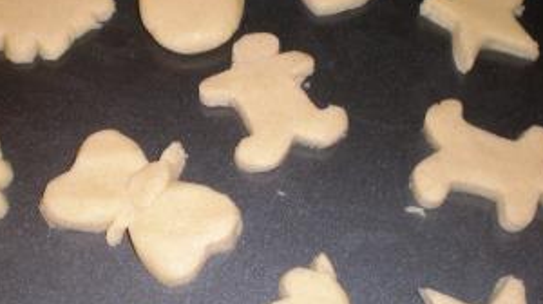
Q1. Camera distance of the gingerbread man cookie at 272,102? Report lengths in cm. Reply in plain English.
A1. The depth is 57.7 cm.

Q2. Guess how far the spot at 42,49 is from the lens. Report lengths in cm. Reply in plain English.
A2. 59.9 cm or so.

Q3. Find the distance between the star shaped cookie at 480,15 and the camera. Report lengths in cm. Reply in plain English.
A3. The depth is 59.5 cm.

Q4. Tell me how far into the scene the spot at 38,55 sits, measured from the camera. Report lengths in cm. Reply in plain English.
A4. Close to 60.3 cm.

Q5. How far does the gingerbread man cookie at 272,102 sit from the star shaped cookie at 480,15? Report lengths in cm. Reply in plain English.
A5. Around 10.0 cm.

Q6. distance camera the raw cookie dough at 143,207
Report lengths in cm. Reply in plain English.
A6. Roughly 55.6 cm from the viewpoint.

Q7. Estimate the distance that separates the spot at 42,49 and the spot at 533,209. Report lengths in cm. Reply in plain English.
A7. 21.5 cm or so.

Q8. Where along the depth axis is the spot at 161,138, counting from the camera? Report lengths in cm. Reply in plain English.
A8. 58.4 cm, roughly.

